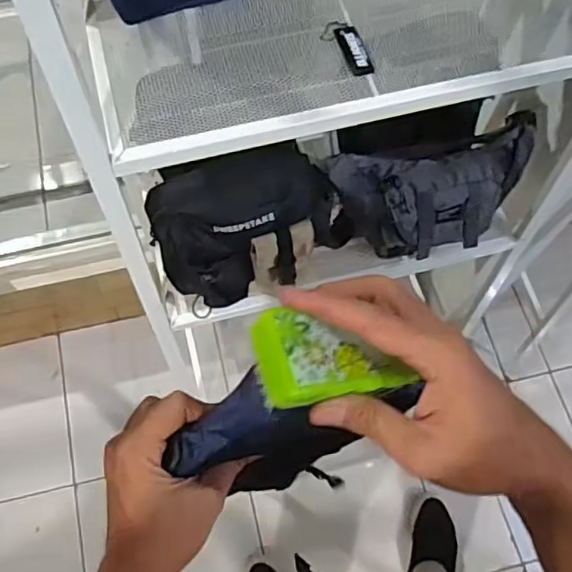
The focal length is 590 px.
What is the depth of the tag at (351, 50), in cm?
60.9
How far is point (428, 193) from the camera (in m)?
0.79
